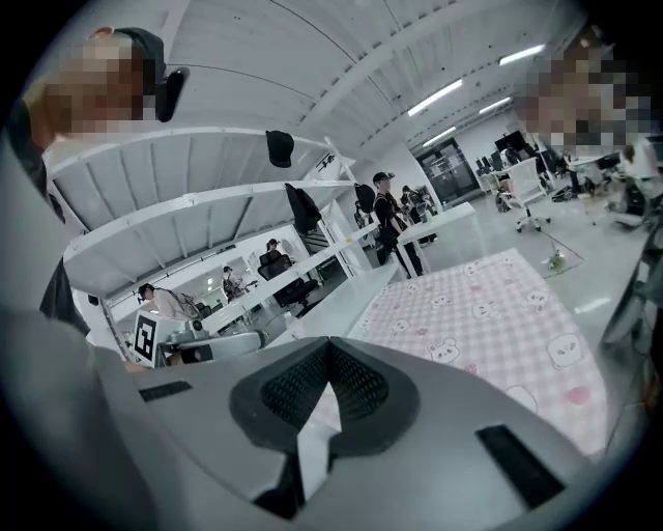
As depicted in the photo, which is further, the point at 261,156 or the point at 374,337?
the point at 261,156

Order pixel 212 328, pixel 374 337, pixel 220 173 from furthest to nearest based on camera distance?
pixel 220 173, pixel 374 337, pixel 212 328

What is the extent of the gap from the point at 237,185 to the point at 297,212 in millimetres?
786

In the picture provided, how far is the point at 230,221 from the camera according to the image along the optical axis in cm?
75.0

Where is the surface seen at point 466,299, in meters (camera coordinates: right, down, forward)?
(0.440, 0.118, 0.421)

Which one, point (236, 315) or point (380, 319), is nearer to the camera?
point (236, 315)

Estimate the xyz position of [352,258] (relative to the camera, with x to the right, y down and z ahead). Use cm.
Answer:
(20.8, -5.2, 170.4)

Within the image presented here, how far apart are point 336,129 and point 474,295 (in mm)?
2930

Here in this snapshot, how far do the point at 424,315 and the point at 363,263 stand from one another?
1.245m

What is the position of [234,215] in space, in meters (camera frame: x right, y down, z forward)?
(-0.517, -0.252, 0.719)

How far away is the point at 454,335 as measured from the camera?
34.1cm

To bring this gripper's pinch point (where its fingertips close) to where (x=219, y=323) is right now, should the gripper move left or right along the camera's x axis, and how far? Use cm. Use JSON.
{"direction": "left", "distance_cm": 33.3}

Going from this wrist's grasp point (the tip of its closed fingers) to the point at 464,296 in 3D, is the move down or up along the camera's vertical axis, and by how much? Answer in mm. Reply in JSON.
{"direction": "down", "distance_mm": 59}

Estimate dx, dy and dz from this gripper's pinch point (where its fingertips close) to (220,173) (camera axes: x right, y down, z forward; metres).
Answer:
(-0.736, -0.640, 0.701)

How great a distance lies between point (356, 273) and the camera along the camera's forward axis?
1729 mm

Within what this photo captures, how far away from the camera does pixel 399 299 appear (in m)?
0.676

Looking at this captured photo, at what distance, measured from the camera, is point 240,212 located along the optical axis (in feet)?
2.402

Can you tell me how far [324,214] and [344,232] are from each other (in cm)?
28.9

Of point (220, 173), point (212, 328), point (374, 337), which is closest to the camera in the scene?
point (212, 328)

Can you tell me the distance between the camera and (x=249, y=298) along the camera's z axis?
1.549ft

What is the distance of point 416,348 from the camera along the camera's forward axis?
0.380 metres

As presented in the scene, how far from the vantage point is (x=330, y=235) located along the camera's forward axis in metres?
1.683

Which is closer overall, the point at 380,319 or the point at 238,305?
the point at 238,305

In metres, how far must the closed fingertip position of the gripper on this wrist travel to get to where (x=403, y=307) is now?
0.591

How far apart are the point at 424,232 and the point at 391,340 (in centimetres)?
112.8

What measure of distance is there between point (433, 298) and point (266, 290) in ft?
2.043

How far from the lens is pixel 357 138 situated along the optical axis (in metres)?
2.657
